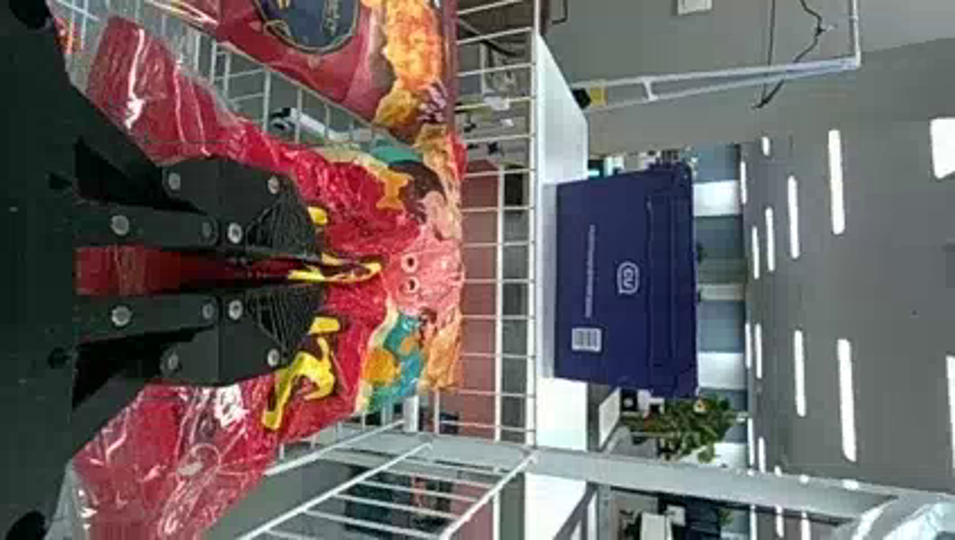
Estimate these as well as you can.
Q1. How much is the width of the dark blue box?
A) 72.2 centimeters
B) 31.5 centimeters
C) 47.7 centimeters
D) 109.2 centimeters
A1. B

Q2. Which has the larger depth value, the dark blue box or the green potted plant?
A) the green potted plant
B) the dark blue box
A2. A

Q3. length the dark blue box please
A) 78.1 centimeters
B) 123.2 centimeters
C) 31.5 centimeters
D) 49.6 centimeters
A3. D

